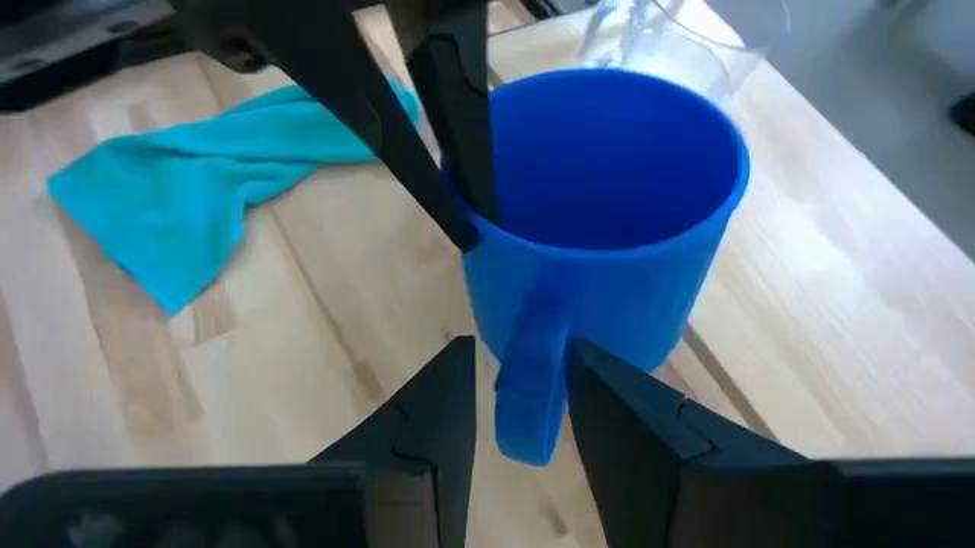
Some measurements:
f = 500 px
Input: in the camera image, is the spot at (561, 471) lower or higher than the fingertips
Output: lower
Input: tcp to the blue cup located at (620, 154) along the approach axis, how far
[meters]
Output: 0.082
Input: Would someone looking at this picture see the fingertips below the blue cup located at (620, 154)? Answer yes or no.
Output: yes
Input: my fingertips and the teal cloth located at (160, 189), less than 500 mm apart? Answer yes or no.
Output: yes
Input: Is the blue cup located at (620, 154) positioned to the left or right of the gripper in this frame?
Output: right
